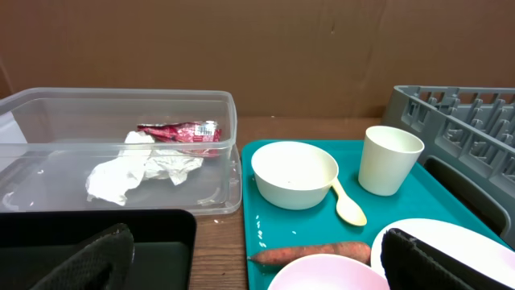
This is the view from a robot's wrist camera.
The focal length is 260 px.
Prompt: If the white cup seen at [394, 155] were pushed to the right in the image, would it end up nearer the photo's centre?
Options: no | yes
Response: no

Prompt: Splitting the image down the middle and listing items per half, on which half's list, right or left, does the white cup not appear?
Options: right | left
Response: left

